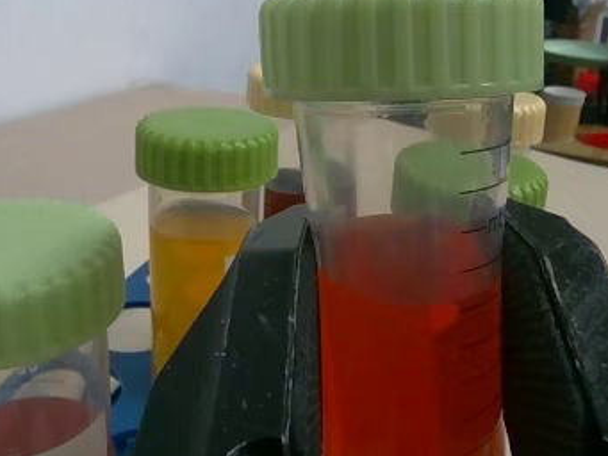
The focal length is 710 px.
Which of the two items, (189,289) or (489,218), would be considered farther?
(189,289)

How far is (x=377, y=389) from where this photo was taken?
8.4 centimetres

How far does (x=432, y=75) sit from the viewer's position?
0.069 metres

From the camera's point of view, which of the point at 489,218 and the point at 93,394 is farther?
the point at 93,394

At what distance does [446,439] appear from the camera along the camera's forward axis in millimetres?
84

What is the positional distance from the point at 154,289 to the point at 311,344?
11.1 cm

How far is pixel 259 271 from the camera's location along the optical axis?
0.077m

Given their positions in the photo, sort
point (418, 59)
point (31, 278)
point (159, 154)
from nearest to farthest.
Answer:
point (418, 59) → point (31, 278) → point (159, 154)

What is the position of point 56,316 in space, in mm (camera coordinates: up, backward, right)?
(-12, -101, -35)

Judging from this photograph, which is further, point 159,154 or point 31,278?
point 159,154

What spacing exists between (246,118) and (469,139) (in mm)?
109

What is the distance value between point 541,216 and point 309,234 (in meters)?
0.028

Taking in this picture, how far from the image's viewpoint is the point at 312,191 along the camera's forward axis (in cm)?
8.5

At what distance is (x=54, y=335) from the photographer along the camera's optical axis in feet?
0.335

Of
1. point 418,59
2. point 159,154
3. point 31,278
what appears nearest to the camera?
point 418,59

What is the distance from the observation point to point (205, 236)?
17.0cm

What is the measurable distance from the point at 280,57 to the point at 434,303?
3.2cm

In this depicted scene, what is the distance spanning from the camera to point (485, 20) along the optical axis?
0.069 metres

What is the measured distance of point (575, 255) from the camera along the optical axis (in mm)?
75

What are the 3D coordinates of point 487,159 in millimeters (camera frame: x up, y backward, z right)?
(8, -77, 21)

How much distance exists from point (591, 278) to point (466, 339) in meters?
0.016

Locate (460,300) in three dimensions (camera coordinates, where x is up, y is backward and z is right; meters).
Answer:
(-0.008, -0.080, 0.018)

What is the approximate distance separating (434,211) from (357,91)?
0.016 meters
